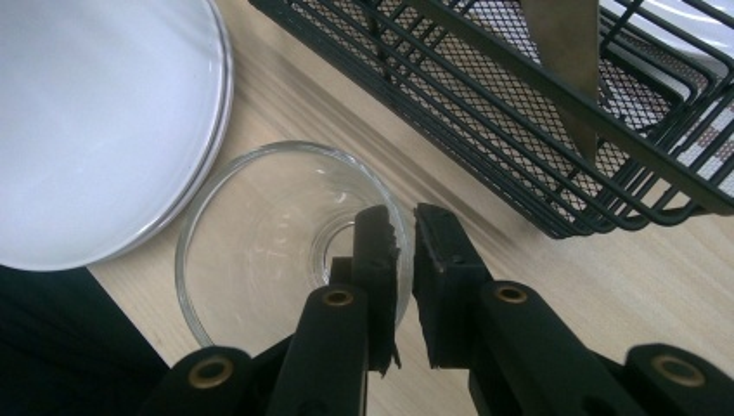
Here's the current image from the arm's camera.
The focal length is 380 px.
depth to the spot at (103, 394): 27.1 centimeters
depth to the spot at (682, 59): 17.6 centimeters
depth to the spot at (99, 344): 28.1 centimeters
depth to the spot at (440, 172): 20.2 centimeters
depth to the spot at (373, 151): 21.0 centimeters
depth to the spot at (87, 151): 22.9 centimeters
